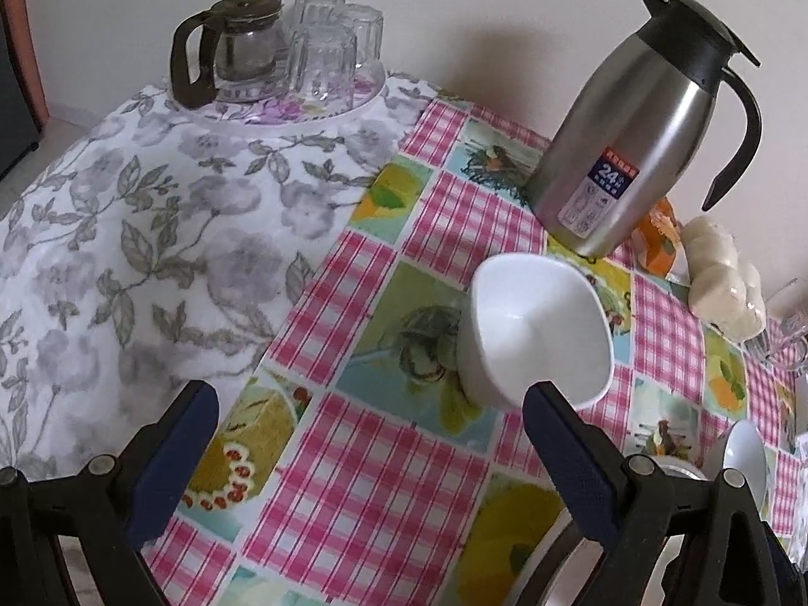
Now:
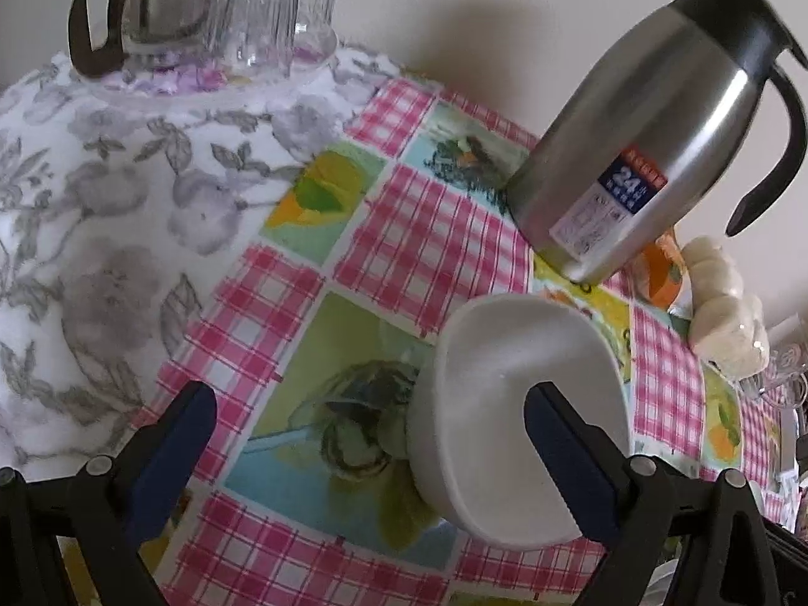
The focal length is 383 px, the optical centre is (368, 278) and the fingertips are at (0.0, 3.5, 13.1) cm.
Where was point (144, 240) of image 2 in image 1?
[265, 230]
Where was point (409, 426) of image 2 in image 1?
[458, 350]
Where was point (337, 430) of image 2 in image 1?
[410, 350]
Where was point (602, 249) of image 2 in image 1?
[601, 228]
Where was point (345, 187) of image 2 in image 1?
[405, 190]
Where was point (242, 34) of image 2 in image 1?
[315, 74]
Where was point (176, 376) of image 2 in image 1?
[299, 318]
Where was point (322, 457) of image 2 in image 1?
[400, 368]
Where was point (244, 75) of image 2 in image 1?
[316, 105]
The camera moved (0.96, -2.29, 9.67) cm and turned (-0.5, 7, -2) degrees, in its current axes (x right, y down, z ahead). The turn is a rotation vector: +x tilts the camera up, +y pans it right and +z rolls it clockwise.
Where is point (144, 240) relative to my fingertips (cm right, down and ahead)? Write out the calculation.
Same point in image 1: (265, 230)
Lens distortion: too large to triangulate
Depth ~ 18.9 cm
Right of the camera ~ -12.6 cm
Down from the camera ~ -2.2 cm
From the fingertips = (right, down, depth) - fingertips = (-12.6, -2.2, 18.9) - (0.0, 3.5, 13.1) = (-12.6, -5.7, 5.8) cm
Is that point where the fingertips would close? no
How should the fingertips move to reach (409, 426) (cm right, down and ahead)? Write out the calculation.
Same point in image 1: (458, 350)
Lens distortion: too large to triangulate
Depth ~ 15.9 cm
Right of the camera ~ 1.8 cm
Down from the camera ~ 6.5 cm
From the fingertips = (right, down, depth) - fingertips = (1.8, 6.5, 15.9) - (0.0, 3.5, 13.1) = (1.8, 3.0, 2.8) cm
Is that point where the fingertips would close? no
